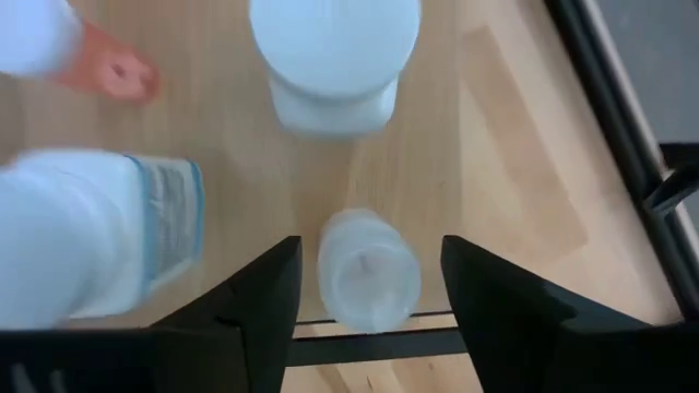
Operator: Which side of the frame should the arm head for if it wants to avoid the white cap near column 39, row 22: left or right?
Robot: right
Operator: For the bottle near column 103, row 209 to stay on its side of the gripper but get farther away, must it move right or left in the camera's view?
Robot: left
